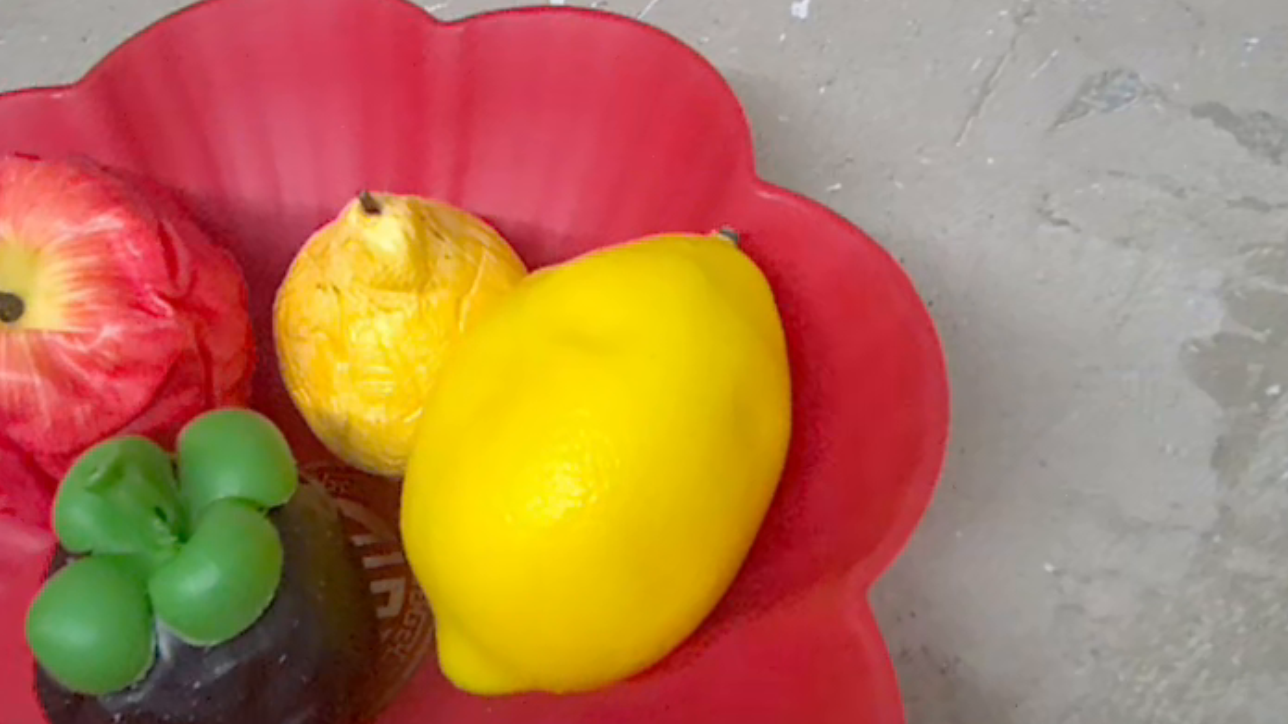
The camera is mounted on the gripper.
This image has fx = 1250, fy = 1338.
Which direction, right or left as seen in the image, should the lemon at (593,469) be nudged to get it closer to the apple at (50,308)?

left

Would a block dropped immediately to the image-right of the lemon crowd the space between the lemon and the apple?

no

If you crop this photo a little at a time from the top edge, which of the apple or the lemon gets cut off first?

the apple

